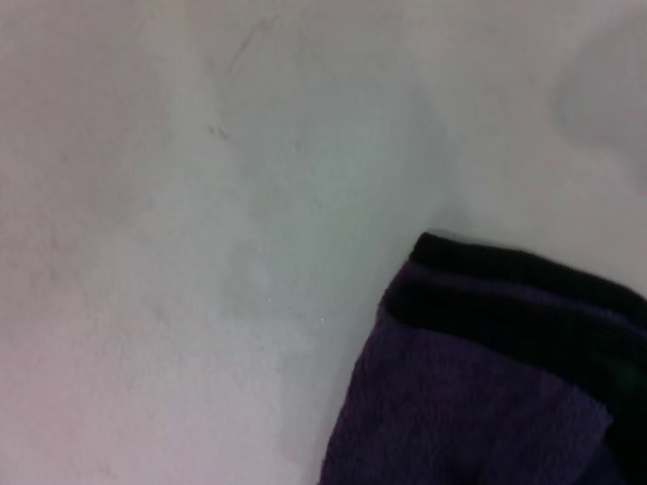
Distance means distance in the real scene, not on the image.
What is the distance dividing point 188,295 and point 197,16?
8.1 centimetres

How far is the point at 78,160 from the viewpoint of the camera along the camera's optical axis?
0.591 ft

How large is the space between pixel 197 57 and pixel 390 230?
0.247 feet

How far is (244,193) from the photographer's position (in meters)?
0.18

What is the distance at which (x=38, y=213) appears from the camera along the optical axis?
181mm

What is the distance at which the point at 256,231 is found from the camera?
0.575ft

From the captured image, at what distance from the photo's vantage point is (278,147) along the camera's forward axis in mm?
175

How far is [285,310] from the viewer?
0.17 metres

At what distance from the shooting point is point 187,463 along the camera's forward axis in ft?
0.58

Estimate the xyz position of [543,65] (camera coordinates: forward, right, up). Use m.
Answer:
(0.169, 0.058, 0.049)

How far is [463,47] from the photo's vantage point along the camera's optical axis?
170 millimetres

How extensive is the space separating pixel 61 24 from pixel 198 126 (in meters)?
0.05

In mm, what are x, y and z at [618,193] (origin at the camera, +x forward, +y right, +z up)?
(166, 77, 14)

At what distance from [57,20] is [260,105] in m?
0.07

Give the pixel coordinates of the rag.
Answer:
[486,383]

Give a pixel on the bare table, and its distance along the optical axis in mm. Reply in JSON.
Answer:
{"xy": [201, 201], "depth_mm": 177}
